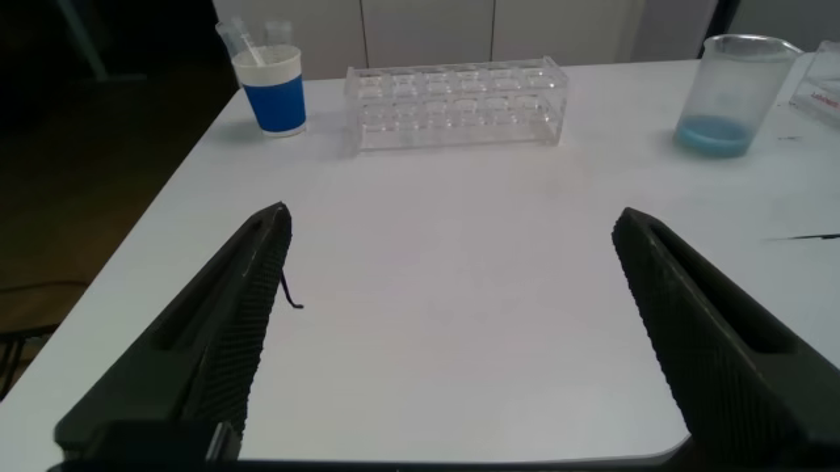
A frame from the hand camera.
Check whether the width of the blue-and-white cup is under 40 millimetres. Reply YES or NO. NO
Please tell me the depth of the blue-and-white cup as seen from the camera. The depth is 474 millimetres.
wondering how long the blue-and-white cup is Roughly 104 millimetres at its longest.
